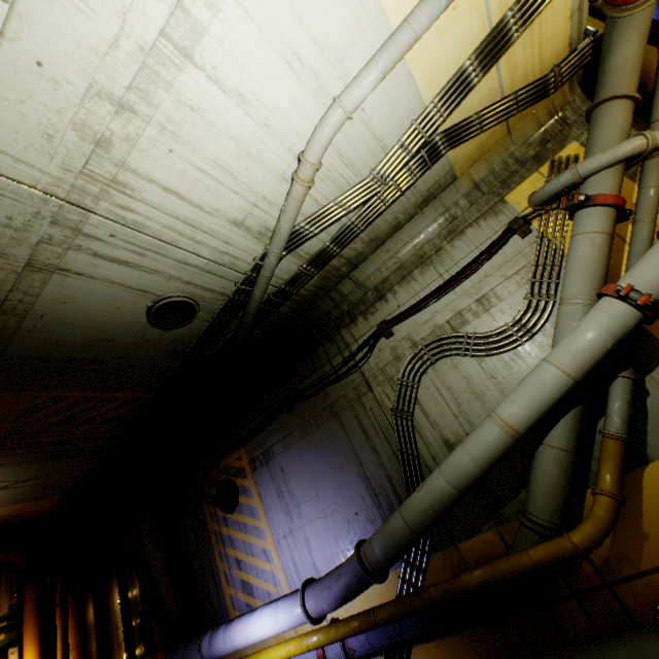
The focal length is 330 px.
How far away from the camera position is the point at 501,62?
15.1 ft

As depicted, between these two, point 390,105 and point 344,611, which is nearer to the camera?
point 390,105

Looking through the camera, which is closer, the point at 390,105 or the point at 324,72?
the point at 324,72

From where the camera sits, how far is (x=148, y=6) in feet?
9.05

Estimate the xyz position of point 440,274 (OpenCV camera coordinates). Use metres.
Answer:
(2.17, -1.08, 6.45)

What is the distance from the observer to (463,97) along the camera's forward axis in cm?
461

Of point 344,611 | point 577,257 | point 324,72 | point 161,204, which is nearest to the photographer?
point 324,72

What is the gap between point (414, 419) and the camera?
6.23m

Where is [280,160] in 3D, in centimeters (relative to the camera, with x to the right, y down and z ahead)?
(-65, -224, 435)

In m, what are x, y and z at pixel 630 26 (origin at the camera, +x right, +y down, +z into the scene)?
(3.98, -4.01, 4.36)

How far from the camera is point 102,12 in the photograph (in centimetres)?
268

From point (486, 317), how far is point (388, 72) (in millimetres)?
4021

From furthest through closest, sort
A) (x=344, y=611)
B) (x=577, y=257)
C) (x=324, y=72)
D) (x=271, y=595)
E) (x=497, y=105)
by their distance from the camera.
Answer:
(x=271, y=595), (x=344, y=611), (x=497, y=105), (x=577, y=257), (x=324, y=72)

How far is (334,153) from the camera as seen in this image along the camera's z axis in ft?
15.2

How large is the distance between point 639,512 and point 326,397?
5.23 metres

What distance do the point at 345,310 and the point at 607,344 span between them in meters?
4.68

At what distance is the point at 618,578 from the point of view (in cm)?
437

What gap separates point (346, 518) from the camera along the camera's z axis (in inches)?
261

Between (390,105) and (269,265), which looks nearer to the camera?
(390,105)

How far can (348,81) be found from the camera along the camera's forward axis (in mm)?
3928

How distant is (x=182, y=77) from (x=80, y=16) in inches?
31.8

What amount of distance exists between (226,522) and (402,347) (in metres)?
6.40

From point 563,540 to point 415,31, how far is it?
6.05 m
